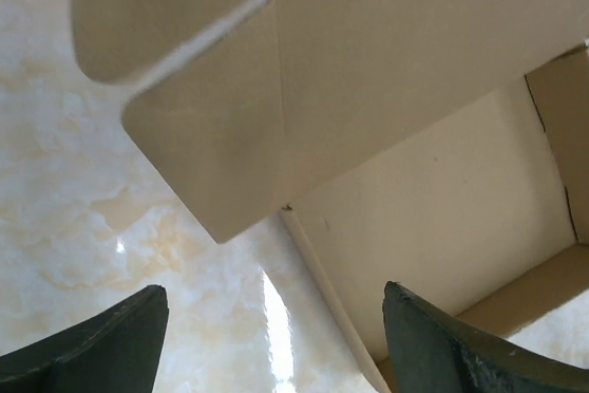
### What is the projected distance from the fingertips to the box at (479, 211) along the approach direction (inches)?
About 7.4 in along the axis.

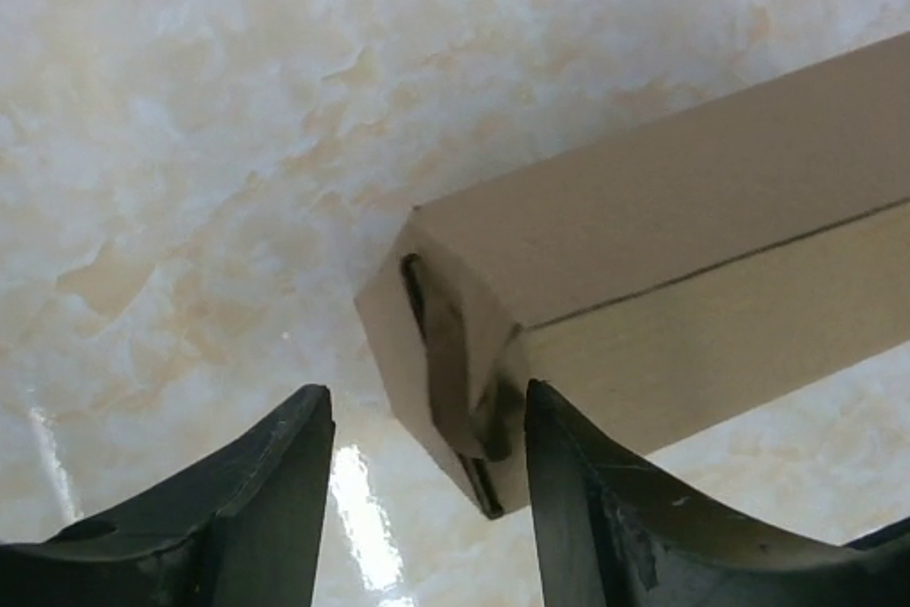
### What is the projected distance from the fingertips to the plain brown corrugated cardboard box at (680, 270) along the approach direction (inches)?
About 0.6 in along the axis.

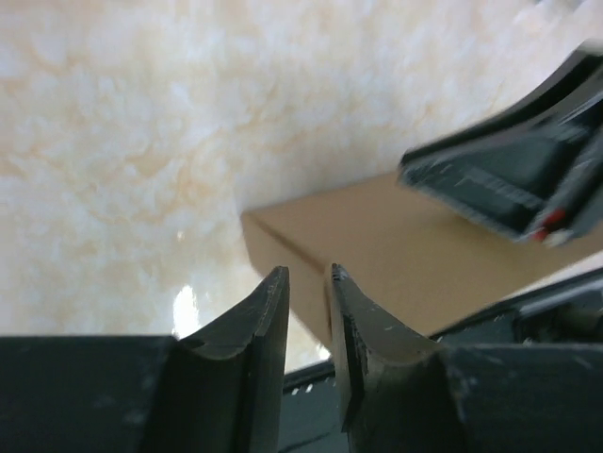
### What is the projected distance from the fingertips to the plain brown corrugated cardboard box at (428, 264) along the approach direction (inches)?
About 1.9 in along the axis.

